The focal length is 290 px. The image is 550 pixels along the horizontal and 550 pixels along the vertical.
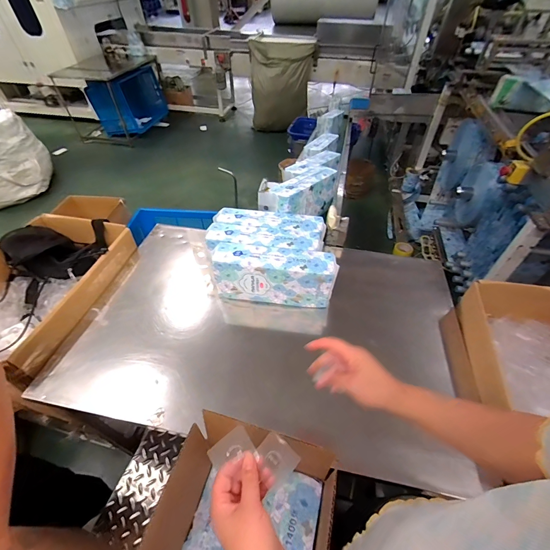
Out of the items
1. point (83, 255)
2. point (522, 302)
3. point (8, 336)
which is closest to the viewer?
point (8, 336)

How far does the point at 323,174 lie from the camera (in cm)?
112.9

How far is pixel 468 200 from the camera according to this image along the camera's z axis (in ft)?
6.145

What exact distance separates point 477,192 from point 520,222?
1.425ft

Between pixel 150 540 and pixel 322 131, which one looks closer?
pixel 150 540

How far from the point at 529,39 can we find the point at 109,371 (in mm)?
2430

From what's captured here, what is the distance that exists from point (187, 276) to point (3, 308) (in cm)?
57.2

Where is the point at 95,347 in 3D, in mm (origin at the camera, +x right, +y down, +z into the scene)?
(-521, 209, 845)

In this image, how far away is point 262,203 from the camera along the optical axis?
100.6 centimetres

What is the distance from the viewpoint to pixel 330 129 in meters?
2.127

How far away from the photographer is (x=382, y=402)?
411mm

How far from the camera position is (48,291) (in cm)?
100.7

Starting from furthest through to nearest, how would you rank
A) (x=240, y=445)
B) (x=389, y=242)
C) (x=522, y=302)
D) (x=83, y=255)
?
(x=389, y=242)
(x=83, y=255)
(x=522, y=302)
(x=240, y=445)

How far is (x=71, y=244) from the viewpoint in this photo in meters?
1.060

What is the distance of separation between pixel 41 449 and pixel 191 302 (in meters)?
1.072

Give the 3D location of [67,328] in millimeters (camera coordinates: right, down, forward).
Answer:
(-606, 157, 853)

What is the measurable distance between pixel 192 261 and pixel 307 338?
491 millimetres

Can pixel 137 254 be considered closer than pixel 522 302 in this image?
No

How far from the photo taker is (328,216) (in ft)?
3.489

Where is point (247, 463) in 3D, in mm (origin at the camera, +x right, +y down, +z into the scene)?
(-36, 252, 390)

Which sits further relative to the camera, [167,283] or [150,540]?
[167,283]

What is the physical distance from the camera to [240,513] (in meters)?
0.346

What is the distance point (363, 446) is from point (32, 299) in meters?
1.131
